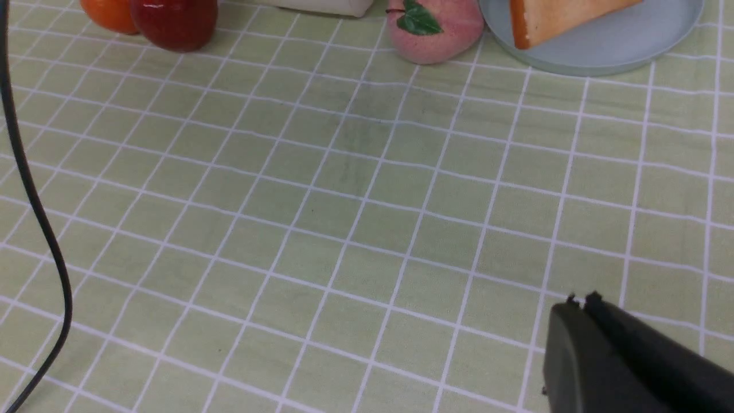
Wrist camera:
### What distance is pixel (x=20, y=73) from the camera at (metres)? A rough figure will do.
0.57 metres.

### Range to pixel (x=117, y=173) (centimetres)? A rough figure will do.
47 centimetres.

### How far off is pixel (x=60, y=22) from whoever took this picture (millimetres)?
606 millimetres.

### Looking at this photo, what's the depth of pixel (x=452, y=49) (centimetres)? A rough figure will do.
44 centimetres.

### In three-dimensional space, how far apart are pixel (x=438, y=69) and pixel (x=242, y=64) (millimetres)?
197 millimetres.

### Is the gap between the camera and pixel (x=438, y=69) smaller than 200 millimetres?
No.

